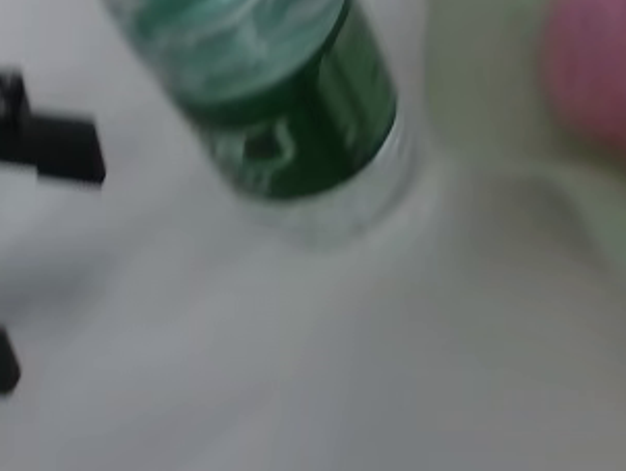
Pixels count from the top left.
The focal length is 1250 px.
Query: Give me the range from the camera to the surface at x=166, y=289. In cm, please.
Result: ~39.0 centimetres.
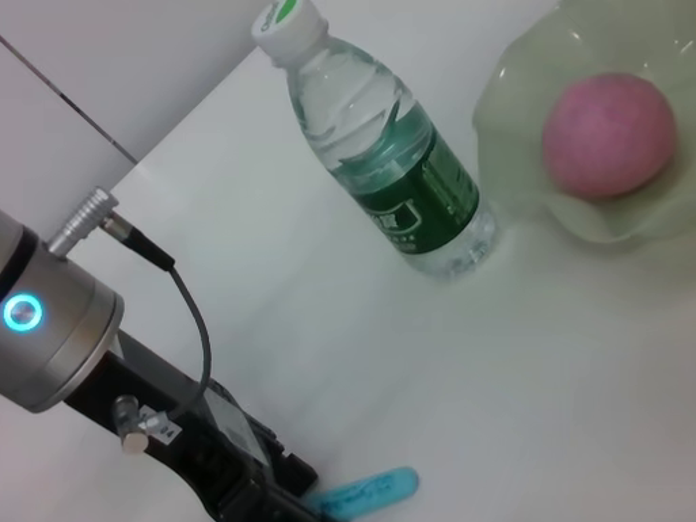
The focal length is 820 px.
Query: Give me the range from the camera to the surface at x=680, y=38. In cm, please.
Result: ~46.1 centimetres.
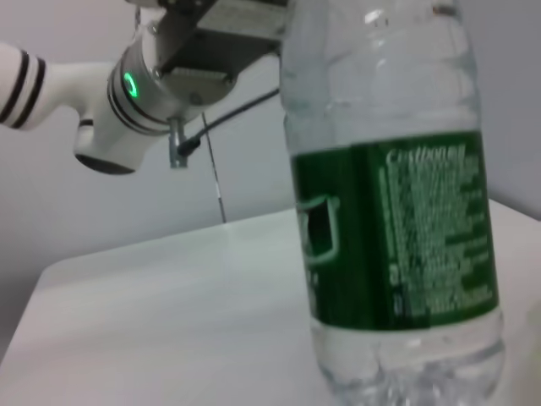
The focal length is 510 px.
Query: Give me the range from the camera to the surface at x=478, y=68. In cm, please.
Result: ~69.6 centimetres.
